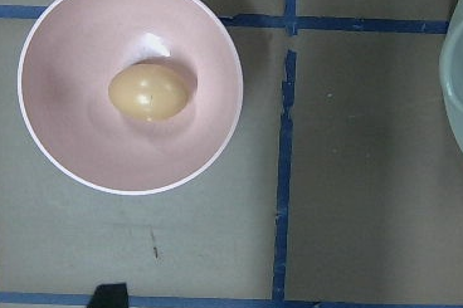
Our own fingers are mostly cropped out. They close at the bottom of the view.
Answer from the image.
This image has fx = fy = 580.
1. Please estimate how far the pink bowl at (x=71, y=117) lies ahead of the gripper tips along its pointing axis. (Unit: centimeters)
27.2
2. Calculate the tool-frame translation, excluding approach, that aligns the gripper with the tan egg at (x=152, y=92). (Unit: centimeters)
8.9 left, then 2.5 up
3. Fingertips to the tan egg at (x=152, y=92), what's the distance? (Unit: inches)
10.8
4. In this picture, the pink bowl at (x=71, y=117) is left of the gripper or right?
left
